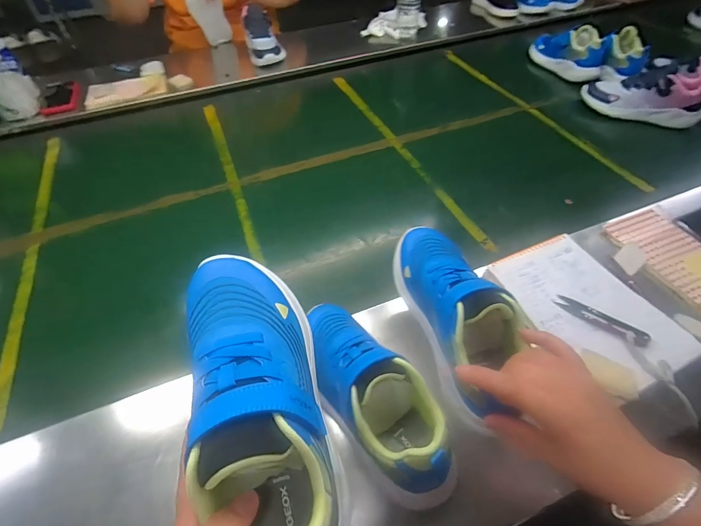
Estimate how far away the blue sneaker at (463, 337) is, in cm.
35.9
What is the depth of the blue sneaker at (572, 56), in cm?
90.1
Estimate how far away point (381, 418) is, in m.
0.322
